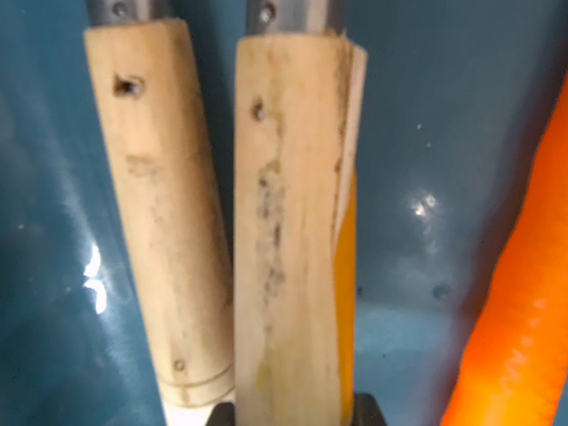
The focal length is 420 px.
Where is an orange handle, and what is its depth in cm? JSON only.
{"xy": [503, 406], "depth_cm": 10.9}
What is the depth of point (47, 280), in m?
0.113
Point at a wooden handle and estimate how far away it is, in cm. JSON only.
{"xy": [298, 93], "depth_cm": 6.6}
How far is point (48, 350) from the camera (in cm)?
11.5
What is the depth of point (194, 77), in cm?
9.1
